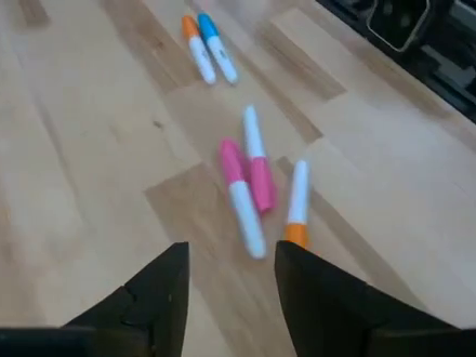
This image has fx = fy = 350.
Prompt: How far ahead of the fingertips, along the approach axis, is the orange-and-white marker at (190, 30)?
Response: 25.0 centimetres

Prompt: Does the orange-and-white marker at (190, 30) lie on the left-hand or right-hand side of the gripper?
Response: Left

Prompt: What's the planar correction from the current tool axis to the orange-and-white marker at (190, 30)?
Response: 2.2 centimetres to the left / 9.0 centimetres up

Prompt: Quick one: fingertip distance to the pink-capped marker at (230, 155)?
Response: 14.0 centimetres

